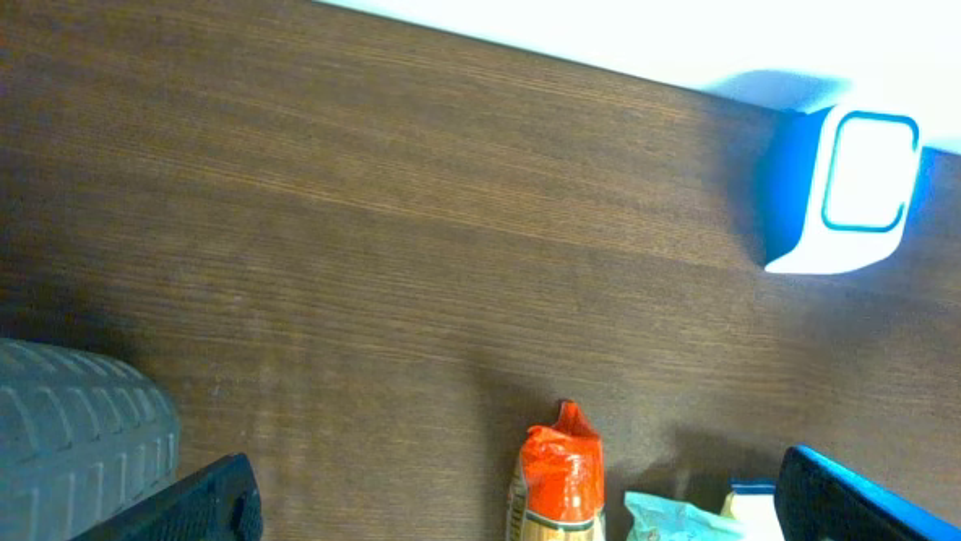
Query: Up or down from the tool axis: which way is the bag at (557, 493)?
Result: down
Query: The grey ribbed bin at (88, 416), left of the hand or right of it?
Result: left
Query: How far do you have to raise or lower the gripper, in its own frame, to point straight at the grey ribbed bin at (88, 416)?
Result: down 3.1in
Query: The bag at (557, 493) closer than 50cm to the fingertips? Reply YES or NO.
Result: YES
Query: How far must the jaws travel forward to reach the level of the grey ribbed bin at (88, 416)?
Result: approx. 4.4in
